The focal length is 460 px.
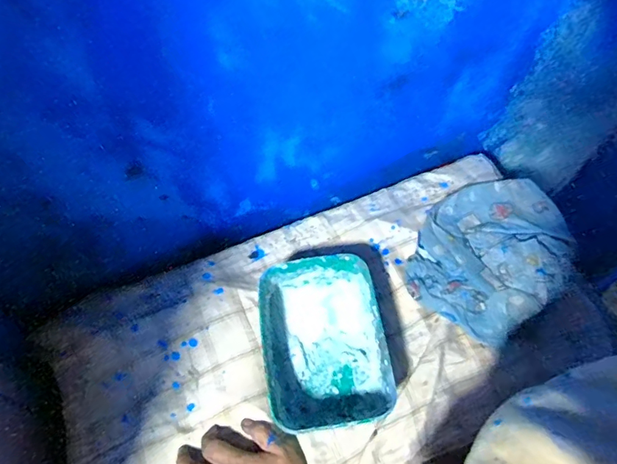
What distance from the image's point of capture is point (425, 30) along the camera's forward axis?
1.967 ft

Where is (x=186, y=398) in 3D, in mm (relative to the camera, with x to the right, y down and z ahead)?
(-153, 208, 581)

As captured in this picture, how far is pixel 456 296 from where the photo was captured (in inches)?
23.99

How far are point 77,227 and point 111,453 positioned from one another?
11.04 inches

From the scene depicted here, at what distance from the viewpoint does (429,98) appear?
0.733 metres

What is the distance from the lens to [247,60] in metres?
0.519

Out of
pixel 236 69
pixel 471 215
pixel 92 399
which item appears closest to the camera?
pixel 236 69

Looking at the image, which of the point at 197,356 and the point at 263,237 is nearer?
the point at 197,356

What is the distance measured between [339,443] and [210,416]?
0.162m

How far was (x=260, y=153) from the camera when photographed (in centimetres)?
65.7

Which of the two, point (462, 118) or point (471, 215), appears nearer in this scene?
point (471, 215)

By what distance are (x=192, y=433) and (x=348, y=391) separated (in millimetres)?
198

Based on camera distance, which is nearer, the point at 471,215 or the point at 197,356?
the point at 197,356

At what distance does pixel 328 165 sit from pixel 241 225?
17.3 centimetres

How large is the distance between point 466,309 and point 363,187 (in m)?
0.331

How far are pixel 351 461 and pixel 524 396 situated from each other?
0.280m

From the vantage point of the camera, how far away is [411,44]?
2.022 feet

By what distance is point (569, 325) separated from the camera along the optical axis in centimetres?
59.3

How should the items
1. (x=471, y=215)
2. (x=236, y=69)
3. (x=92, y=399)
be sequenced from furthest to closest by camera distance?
(x=471, y=215) > (x=92, y=399) > (x=236, y=69)

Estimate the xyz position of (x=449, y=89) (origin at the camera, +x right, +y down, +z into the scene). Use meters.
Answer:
(0.222, -0.224, 0.727)

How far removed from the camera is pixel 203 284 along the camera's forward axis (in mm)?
647

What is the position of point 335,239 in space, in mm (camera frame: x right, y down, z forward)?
(41, 11, 696)

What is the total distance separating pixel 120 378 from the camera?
594 millimetres
